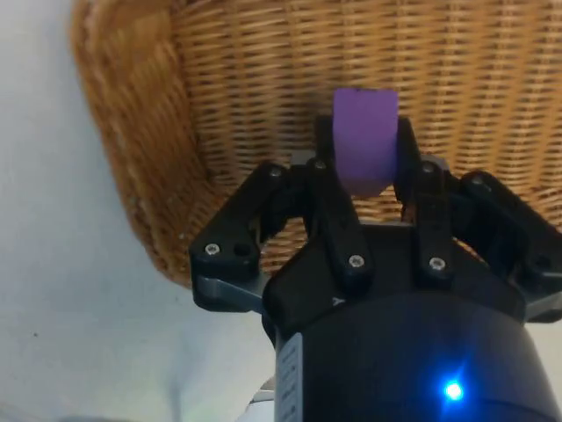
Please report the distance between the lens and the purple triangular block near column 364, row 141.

Around 207 mm.

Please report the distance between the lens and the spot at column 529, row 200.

Around 332 mm.

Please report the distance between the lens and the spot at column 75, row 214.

Around 366 mm.

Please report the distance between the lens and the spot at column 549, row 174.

Around 326 mm.

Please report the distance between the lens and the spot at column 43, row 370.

Around 487 mm.

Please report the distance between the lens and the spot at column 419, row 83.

Around 289 mm.

